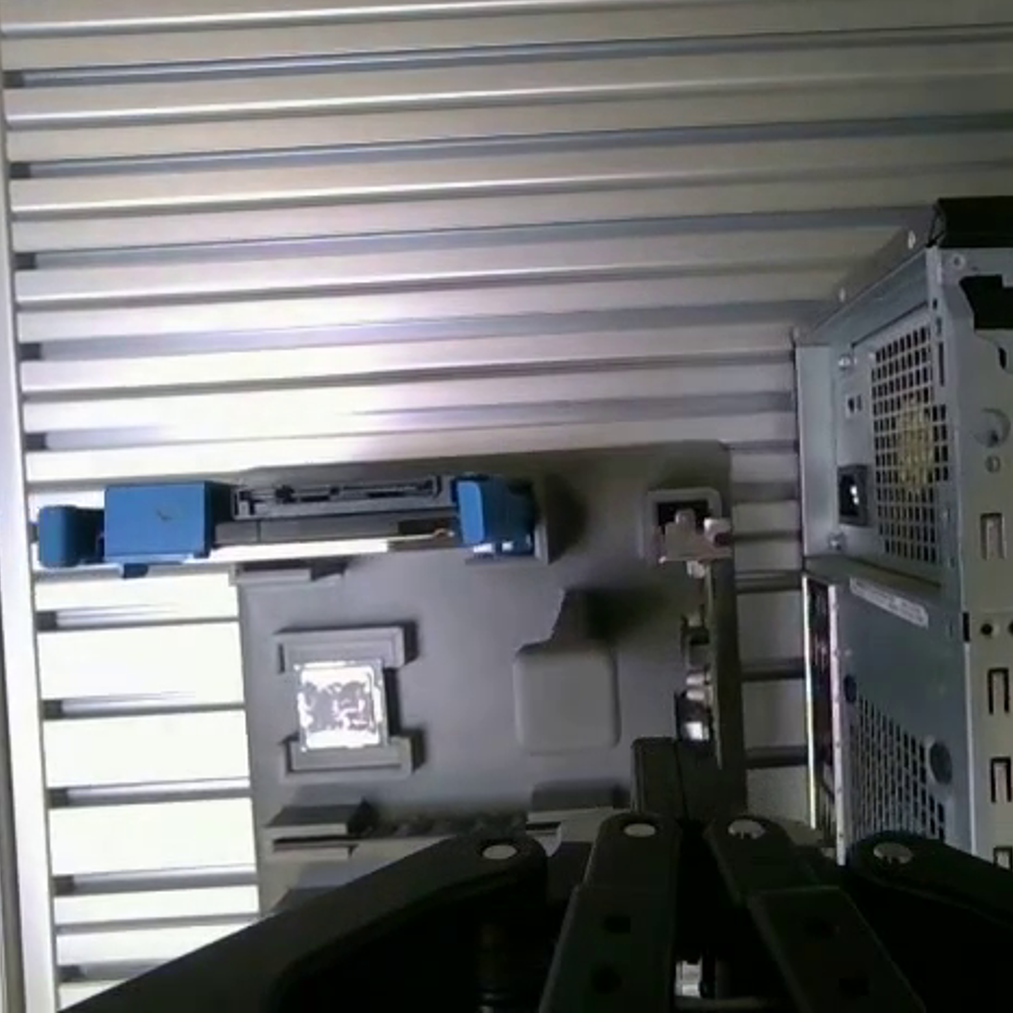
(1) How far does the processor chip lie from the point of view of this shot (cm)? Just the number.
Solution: 35.9
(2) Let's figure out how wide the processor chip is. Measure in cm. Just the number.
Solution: 3.7
